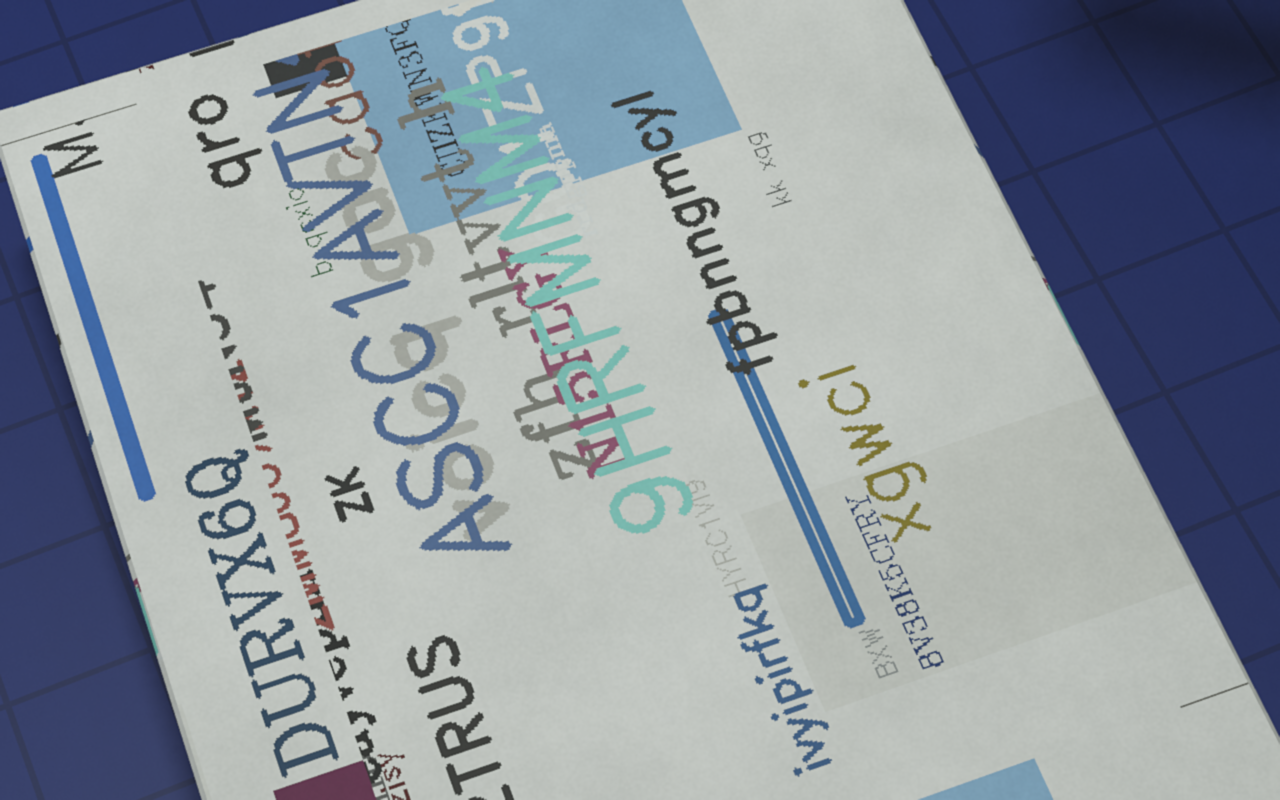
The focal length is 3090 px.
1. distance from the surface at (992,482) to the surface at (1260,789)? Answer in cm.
The Euclidean distance from the surface at (992,482) to the surface at (1260,789) measures 6.7 centimeters.
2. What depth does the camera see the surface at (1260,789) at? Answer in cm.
In camera coordinates, the surface at (1260,789) has a depth of 47.8 centimeters.
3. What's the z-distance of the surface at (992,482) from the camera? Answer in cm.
The image puts the surface at (992,482) at a depth of 50.7 centimeters.
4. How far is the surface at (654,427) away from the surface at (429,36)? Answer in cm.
The surface at (654,427) and the surface at (429,36) sit about 9.1 centimeters from each other.
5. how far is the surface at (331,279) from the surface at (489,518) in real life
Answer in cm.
Straight-line distance, the surface at (489,518) to the surface at (331,279): 5.5 centimeters.
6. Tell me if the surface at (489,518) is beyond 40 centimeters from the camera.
Yep
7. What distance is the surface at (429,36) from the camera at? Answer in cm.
The surface at (429,36) appears at a camera distance of 55.5 centimeters.
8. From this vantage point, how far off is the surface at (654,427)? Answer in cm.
The surface at (654,427) is at a depth of 51.4 centimeters.
